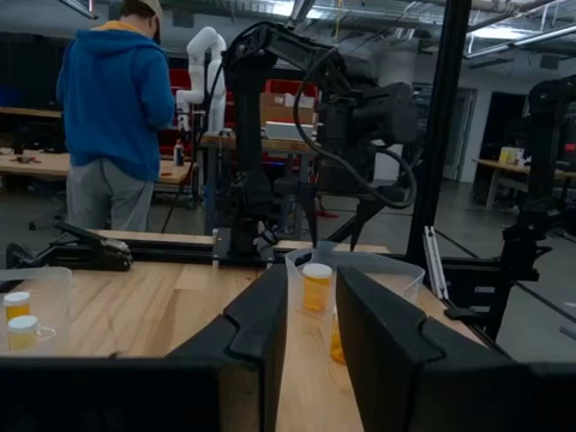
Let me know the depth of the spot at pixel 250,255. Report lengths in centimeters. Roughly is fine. 78 cm
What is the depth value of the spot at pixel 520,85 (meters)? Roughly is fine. 5.07 m
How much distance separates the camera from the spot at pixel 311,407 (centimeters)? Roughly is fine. 41 cm
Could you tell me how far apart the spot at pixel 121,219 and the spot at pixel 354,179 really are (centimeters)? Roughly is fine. 119 cm
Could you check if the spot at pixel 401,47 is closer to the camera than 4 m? No
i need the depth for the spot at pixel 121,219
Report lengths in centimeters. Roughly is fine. 147 cm
